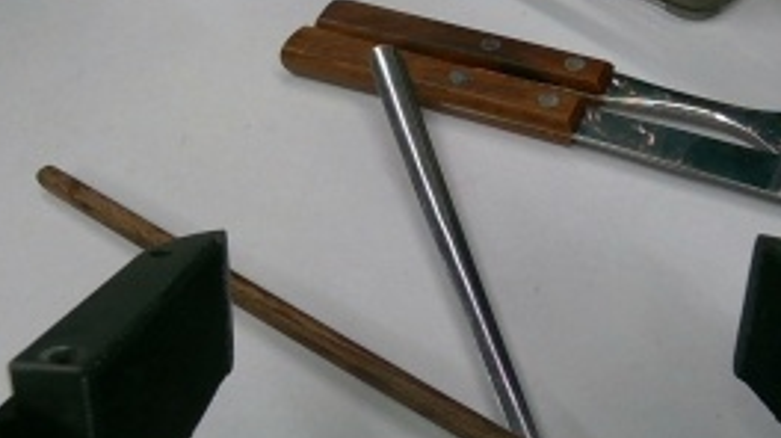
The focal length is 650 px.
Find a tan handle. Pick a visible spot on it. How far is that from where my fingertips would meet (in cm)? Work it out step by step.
Where the fingertips would meet: pixel (470, 253), depth: about 11.2 cm
Tan handle: pixel (439, 39), depth: about 20.0 cm
Forward = object depth - fingertip depth = 20.0 - 11.2 = 8.8 cm
Right of the fingertips: about -0.3 cm
Down from the fingertips: about -6.1 cm
Straight-line distance = sqrt(forward^2 + right^2 + down^2) = sqrt(8.8^2 + (-0.3)^2 + (-6.1)^2) = 10.7 cm
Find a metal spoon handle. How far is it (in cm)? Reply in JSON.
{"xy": [386, 60], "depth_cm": 19.3}
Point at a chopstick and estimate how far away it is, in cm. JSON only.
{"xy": [335, 347], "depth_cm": 14.4}
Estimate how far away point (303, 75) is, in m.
0.208
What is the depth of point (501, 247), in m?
0.160
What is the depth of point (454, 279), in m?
0.154
